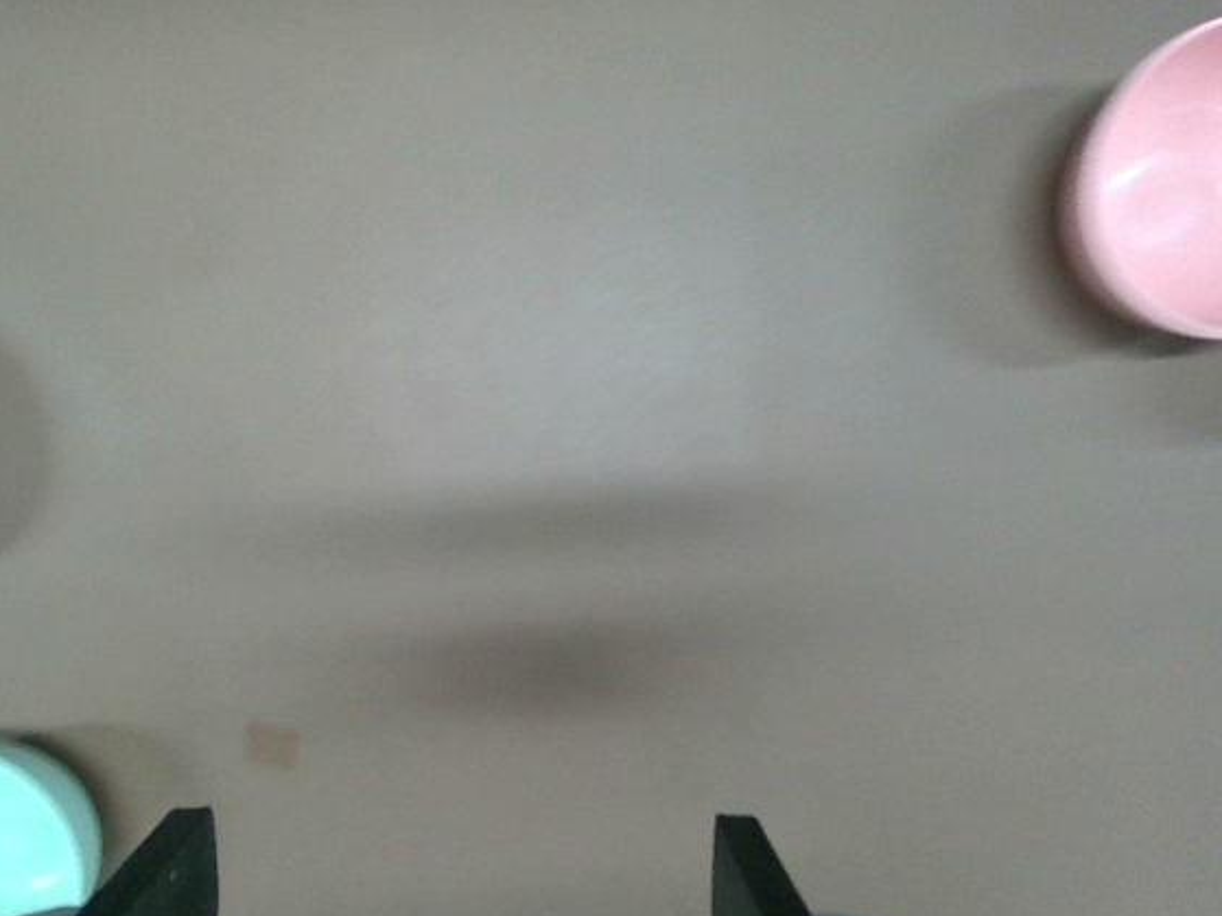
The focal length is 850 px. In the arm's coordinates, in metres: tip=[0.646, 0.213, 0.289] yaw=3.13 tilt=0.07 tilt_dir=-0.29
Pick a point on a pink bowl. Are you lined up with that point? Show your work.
Pink bowl: at (1157, 191)
Where the gripper would land: (540, 582)
Gap right in the picture ≈ 0.298 m
Gap up in the picture ≈ 0.189 m
Picture right, in the arm's axes = (cos(yaw), sin(yaw)) = (cos(3.13), sin(3.13)) = (-1.000, 0.012)
Picture up, in the arm's axes = (-sin(yaw), cos(yaw)) = (-0.012, -1.000)
Move = gap right × picture right + gap up × picture up = 0.298 × (-1.000, 0.012) + 0.189 × (-0.012, -1.000) = (-0.300, -0.185) m
New position = tip + move = (0.646, 0.213) + (-0.300, -0.185) = (0.346, 0.028) m
Distance to move = √((-0.300)² + (-0.185)²) = 0.352 m
Lined up (within 0.02 m)? 0.352 ≥ 0.02, so no
